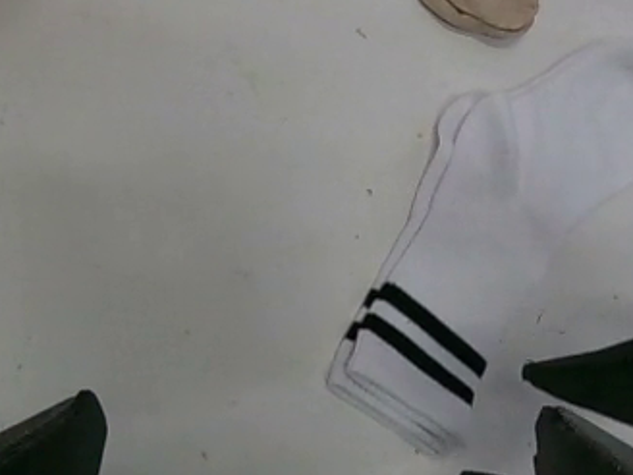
Which is closer: the spot at pixel (101, 348), the spot at pixel (313, 182)? Answer: The spot at pixel (101, 348) is closer.
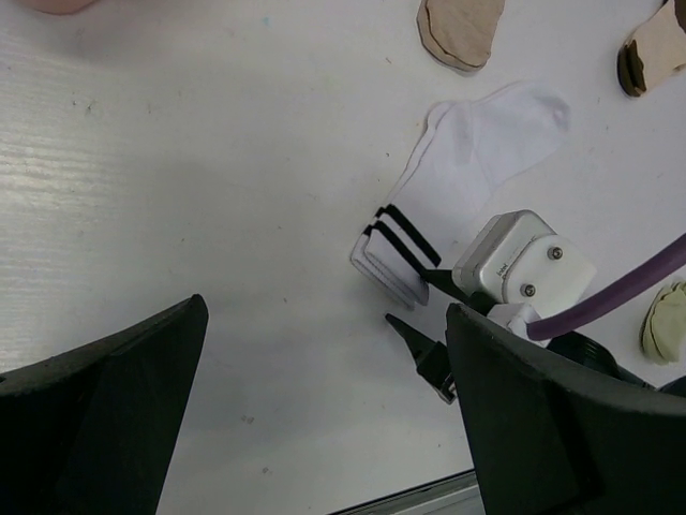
Which is closer: the spot at pixel (83, 436), the spot at pixel (411, 395)? Answer: The spot at pixel (83, 436) is closer.
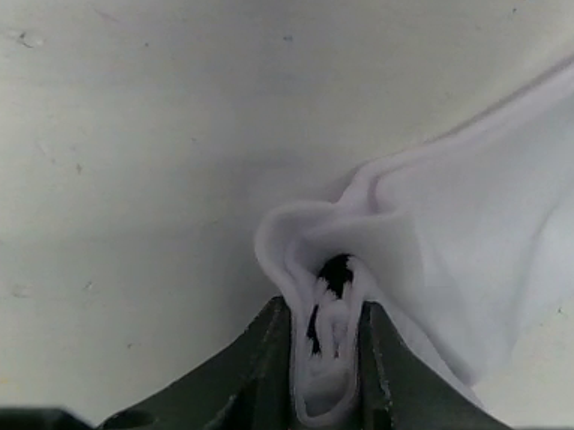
Which is closer: the spot at pixel (138, 123), the spot at pixel (197, 409)? Answer: The spot at pixel (197, 409) is closer.
